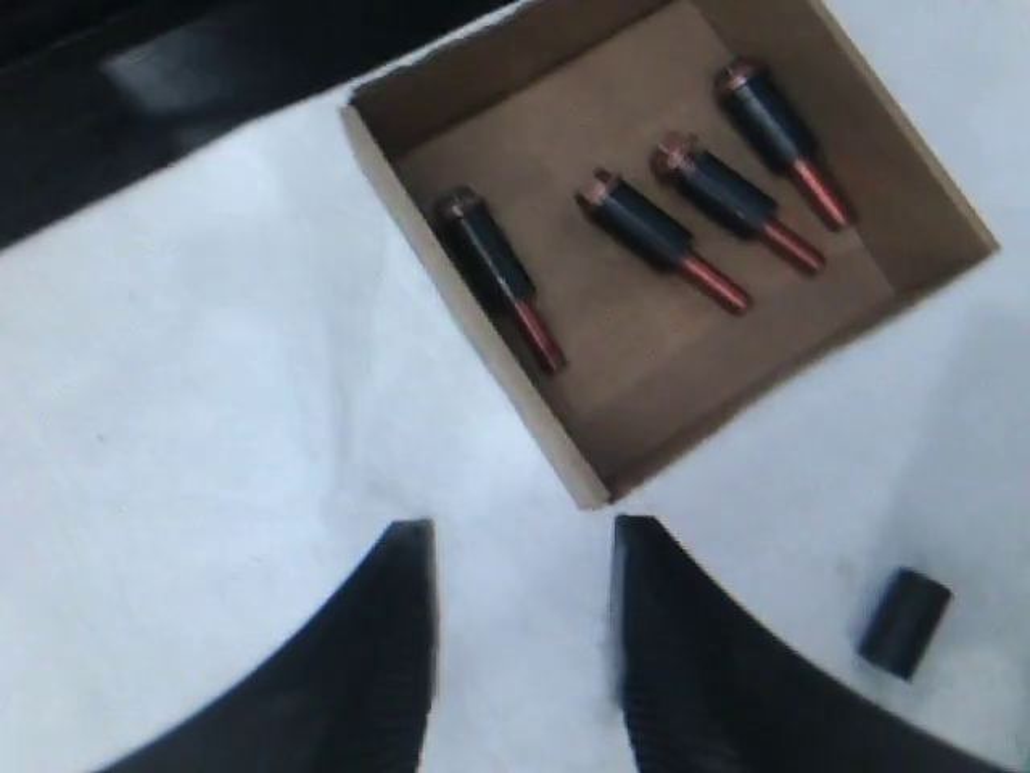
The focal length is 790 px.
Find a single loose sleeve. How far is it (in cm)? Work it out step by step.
Location: (902, 619)
Edges: (880, 669), (926, 577)
Size in pixels = sqrt((926 - 880)^2 + (669 - 577)^2) = 103 px
True size: about 3.4 cm
Distance from the camera = focal length * true size / size in pixels = 790 * 3.4 / 103 = 26.1 cm
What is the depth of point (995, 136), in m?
0.310
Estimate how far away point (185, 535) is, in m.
0.269
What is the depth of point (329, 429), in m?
0.278
